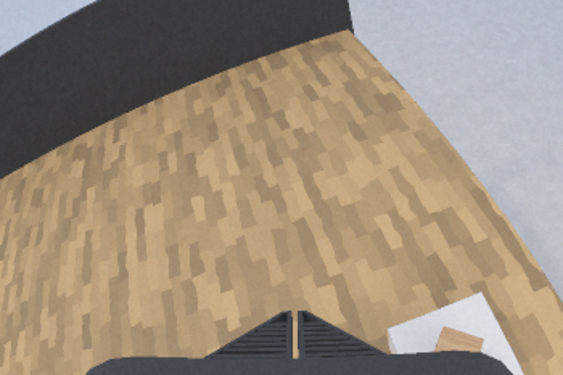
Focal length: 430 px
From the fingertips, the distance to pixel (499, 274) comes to 401 millimeters.
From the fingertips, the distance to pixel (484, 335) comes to 306 millimeters.
